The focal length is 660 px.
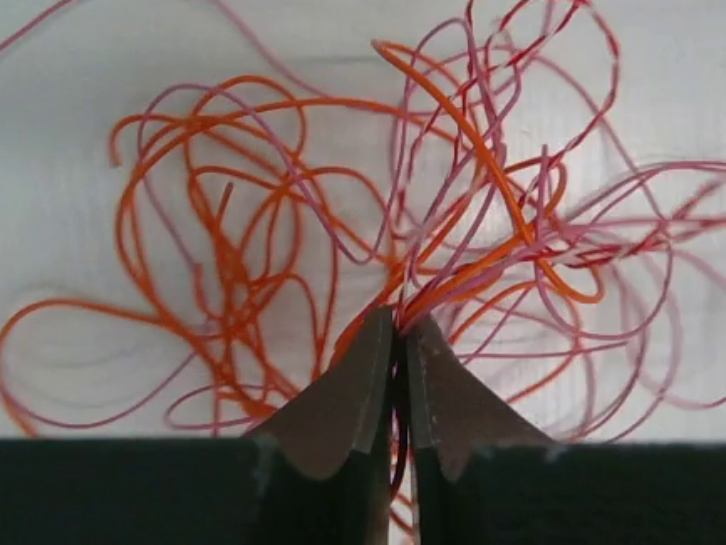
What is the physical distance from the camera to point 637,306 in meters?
0.213

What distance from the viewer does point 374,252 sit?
19.4 cm

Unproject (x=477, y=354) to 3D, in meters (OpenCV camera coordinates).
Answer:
(0.034, 0.026, 0.203)

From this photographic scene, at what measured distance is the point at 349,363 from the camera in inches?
4.23

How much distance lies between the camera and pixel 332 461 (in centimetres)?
6.7

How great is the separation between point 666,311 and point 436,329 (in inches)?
4.95

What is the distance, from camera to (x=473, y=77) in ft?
0.655

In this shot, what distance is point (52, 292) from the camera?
0.207m

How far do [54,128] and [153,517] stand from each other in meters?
0.194

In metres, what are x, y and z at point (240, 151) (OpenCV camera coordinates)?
(-0.037, -0.035, 0.191)

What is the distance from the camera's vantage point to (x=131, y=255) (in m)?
0.205

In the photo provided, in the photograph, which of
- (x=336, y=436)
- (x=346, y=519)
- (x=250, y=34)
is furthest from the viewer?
(x=250, y=34)

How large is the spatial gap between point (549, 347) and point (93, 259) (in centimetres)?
14.5

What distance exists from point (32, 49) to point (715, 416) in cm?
25.2

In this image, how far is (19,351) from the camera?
0.688 feet

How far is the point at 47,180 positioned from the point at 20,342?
0.052 meters

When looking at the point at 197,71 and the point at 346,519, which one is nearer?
the point at 346,519

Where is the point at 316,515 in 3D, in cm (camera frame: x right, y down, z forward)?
(-0.3, 1.7, 4.6)

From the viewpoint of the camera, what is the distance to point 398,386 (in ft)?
0.402

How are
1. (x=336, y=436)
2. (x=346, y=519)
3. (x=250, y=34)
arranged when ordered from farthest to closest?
(x=250, y=34) > (x=336, y=436) > (x=346, y=519)

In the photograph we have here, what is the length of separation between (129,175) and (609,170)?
151 mm

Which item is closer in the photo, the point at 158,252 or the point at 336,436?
the point at 336,436

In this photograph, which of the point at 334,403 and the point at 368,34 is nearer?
the point at 334,403
